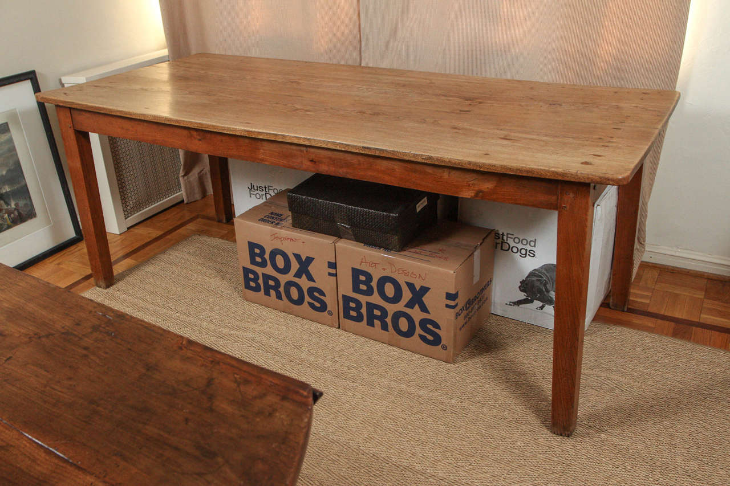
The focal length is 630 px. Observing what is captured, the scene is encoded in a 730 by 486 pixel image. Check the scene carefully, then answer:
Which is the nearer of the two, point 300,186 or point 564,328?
point 564,328

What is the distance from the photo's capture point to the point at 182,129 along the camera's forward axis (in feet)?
5.79

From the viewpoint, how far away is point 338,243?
185cm

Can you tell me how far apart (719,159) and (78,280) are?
2.30 meters

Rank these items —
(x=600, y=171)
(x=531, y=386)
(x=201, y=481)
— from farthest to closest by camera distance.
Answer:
(x=531, y=386)
(x=600, y=171)
(x=201, y=481)

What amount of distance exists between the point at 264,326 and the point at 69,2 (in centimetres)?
154

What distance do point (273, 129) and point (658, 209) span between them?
144cm

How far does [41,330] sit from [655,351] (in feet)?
5.38

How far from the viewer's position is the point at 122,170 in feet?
8.70

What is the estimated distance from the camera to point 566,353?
4.76 feet

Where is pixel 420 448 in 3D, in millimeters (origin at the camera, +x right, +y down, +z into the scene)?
(135, 499, 1522)

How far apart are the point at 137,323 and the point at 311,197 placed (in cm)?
98

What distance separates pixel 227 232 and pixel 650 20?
1769 millimetres

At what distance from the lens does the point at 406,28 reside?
222 centimetres

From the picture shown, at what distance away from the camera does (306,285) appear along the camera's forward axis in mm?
1983

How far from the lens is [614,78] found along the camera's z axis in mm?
1952

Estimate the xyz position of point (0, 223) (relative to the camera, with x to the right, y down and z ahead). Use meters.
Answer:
(-1.36, -0.07, 2.34)

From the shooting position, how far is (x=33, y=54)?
236 cm

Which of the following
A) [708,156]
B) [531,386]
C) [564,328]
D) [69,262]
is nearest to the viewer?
[564,328]

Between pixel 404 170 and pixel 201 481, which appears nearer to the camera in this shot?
pixel 201 481

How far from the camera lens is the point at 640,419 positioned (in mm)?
1598

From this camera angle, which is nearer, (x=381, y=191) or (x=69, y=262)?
(x=381, y=191)

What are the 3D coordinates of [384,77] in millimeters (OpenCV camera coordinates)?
(63, -533, 2020)
